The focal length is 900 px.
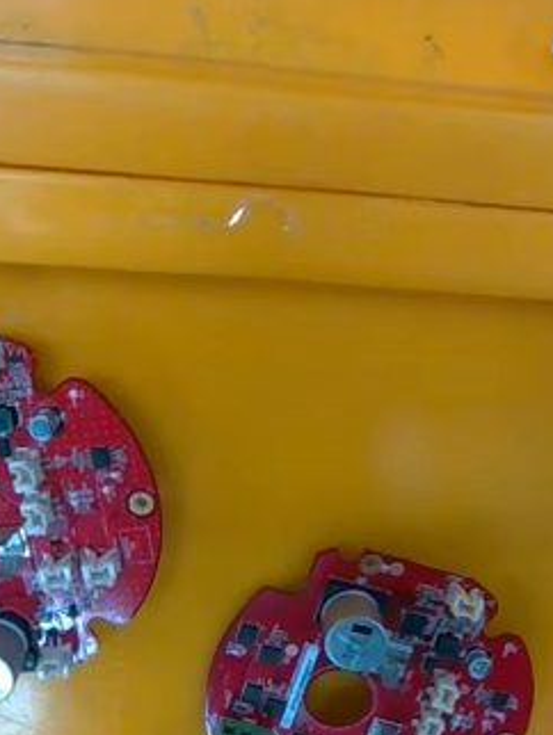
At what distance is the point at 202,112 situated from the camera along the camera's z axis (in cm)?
14.3

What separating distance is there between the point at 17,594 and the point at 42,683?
0.04 m

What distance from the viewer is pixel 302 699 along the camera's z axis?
0.817 feet

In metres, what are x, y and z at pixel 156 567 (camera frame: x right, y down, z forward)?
(-0.030, 0.050, 0.219)

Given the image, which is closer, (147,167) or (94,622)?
(147,167)

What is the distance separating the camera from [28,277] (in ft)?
0.69

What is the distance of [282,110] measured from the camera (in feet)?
0.48

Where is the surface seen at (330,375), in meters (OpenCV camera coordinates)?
(0.013, 0.002, 0.229)

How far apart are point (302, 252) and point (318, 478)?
9.8 centimetres

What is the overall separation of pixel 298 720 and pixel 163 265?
158mm

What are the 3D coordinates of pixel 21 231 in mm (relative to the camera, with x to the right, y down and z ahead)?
(-41, -22, 143)

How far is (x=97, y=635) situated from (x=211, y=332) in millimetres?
91

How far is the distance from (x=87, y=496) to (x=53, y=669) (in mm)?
48

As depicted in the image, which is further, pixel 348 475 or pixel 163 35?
pixel 348 475

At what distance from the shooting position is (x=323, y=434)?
23.4 centimetres

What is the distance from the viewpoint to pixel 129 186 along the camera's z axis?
0.473ft

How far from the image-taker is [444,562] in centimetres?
25.2

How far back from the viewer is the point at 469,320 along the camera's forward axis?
231 mm

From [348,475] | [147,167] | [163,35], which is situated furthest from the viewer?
[348,475]

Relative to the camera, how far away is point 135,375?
8.68 inches

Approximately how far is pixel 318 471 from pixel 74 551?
0.07m

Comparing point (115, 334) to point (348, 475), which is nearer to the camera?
point (115, 334)

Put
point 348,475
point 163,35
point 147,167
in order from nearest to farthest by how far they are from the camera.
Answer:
1. point 147,167
2. point 163,35
3. point 348,475
